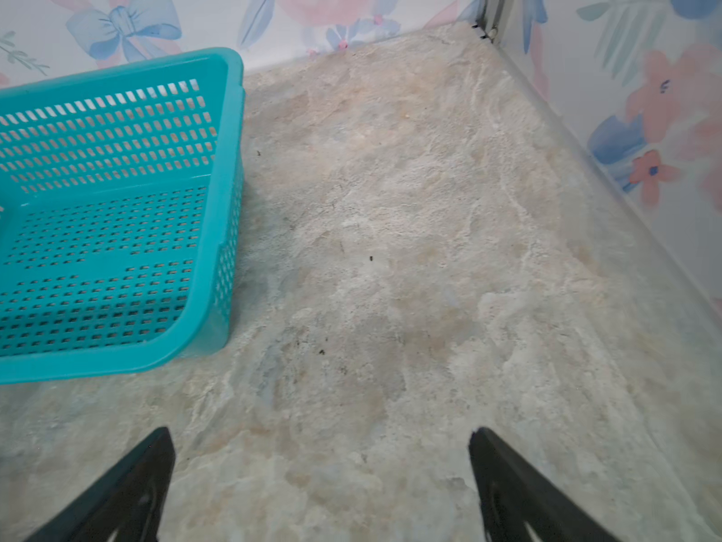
How far is the teal perforated plastic basket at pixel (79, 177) beyond where the jaws currently end, along the gripper axis? (Unit: cm) Just the number.
31.6

How far is the green leaf at pixel (623, 17) beyond where the jaws currently end, along the gripper axis? (Unit: cm) Just the number.
29.1

Does reaching the green leaf at pixel (623, 17) mean moving the hand left or right?
right

